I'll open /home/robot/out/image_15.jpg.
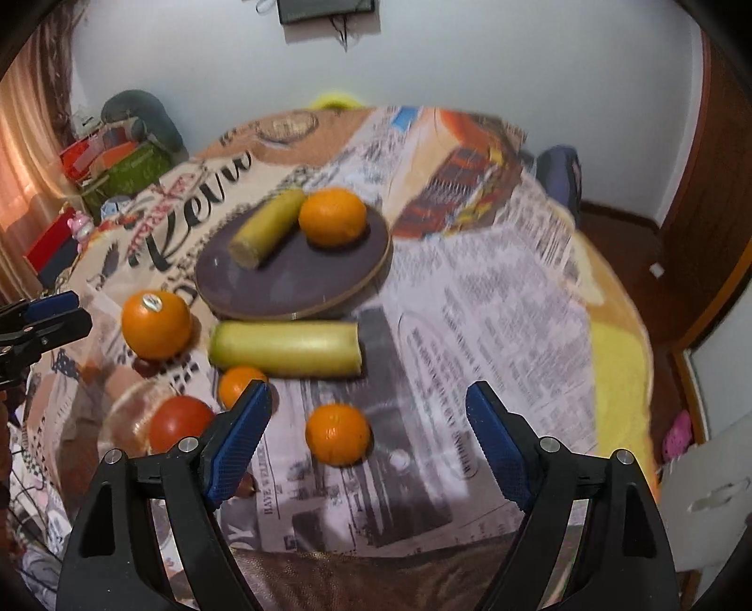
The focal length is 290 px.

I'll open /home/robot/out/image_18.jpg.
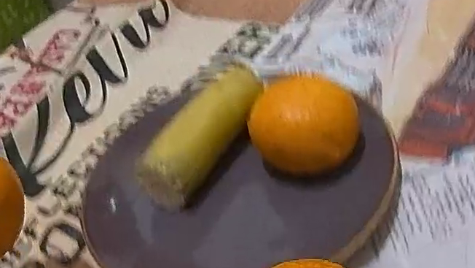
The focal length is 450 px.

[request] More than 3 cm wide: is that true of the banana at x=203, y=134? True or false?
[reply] true
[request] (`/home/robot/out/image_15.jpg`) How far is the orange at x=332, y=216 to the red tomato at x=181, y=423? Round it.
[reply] 20 cm
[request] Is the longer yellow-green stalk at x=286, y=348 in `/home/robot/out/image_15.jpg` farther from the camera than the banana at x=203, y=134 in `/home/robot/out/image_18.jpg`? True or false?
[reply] false
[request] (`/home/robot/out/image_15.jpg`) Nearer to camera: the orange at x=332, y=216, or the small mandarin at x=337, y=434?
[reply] the small mandarin
